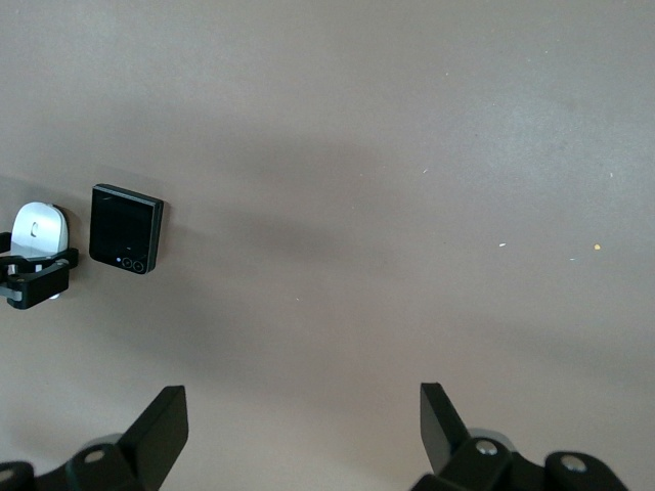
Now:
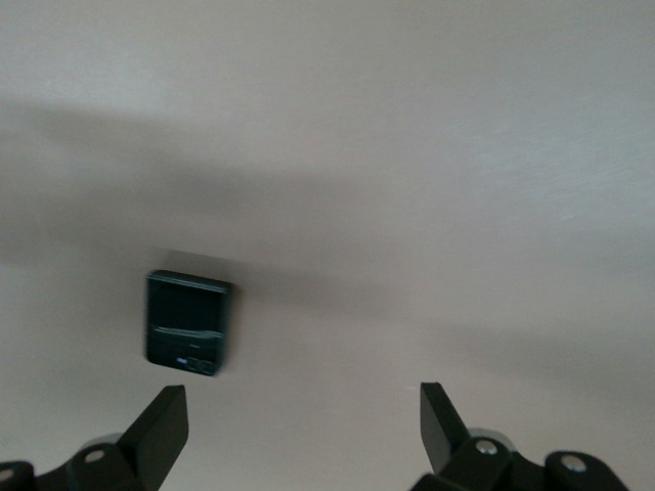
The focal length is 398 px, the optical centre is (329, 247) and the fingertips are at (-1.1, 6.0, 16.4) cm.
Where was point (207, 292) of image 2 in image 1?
[141, 204]
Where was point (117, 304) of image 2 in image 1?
[69, 209]
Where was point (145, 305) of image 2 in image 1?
[90, 210]
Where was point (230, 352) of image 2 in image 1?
[158, 256]
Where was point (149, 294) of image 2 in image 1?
[94, 201]
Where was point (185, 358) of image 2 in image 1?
[121, 258]
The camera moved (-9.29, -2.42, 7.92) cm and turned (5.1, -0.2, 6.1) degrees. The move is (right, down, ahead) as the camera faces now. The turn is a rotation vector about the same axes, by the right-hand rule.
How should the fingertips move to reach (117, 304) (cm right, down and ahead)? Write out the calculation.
Same point in image 1: (69, 209)
Lens distortion: small
Without the rotation = (69, 209) rotated by (-5.1, 0.2, -6.1) degrees = (71, 272)
Shift in x = 71 − 117 = -46 px
Pixels from centre = 71 − 329 = -258 px
Depth = (focal length × move right − pixels from centre × move ahead) ÷ shift = (398 × (-9.29) − (-258) × 7.92) ÷ (-46) = (-3697.42 − (-2043.36)) ÷ (-46) = -1654.06 ÷ (-46) = 36.0 cm
Right of the camera ≈ -19.4 cm
Down from the camera ≈ 5.2 cm
Offset = (right, down, depth) − fingertips = (-19.4, 5.2, 36.0) − (-1.1, 6.0, 16.4) = (-18.3, -0.8, 19.6) cm
Between the fingers? no
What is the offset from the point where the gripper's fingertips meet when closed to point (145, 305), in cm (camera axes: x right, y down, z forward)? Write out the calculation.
Same point in image 1: (90, 210)
Lens distortion: small
Without the rotation = (90, 210) rotated by (-5.1, 0.2, -6.1) degrees = (92, 271)
Shift in x = 92 − 145 = -53 px
Pixels from centre = 92 − 329 = -237 px
Depth = (focal length × move right − pixels from centre × move ahead) ÷ shift = (398 × (-9.29) − (-237) × 7.92) ÷ (-53) = (-3697.42 − (-1877.04)) ÷ (-53) = -1820.38 ÷ (-53) = 34.3 cm
Right of the camera ≈ -16.0 cm
Down from the camera ≈ 5.1 cm
Offset = (right, down, depth) − fingertips = (-16.0, 5.1, 34.3) − (-1.1, 6.0, 16.4) = (-14.9, -0.9, 17.9) cm
Between the fingers? no
